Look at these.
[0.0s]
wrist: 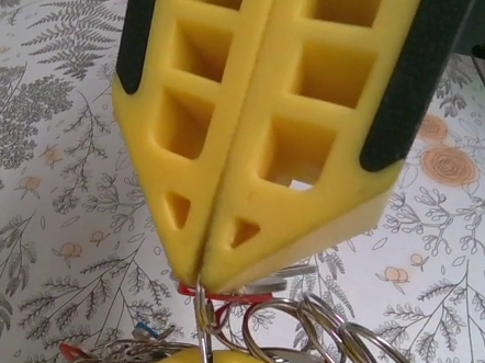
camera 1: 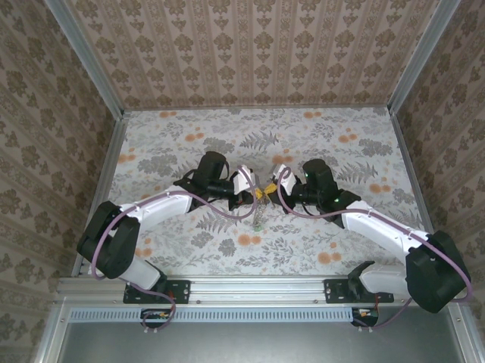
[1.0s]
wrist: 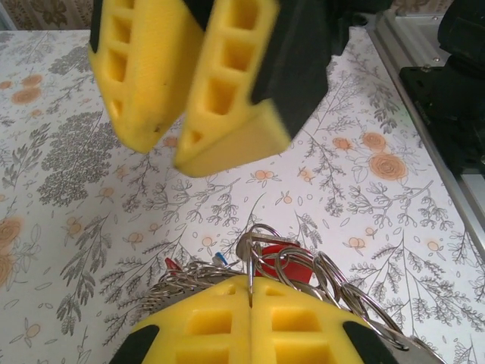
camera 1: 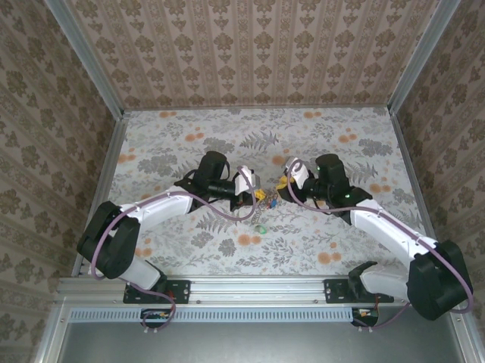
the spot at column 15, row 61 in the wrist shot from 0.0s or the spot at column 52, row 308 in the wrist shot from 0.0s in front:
The spot at column 52, row 308 in the wrist shot from 0.0s.
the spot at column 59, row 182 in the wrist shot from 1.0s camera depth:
0.320 meters.
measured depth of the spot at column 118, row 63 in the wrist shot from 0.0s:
0.076 meters.
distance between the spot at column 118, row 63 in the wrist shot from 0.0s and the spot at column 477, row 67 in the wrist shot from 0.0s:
0.410 meters.
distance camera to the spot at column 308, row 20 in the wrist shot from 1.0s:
0.078 meters.
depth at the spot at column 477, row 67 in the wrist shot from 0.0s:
0.407 meters.
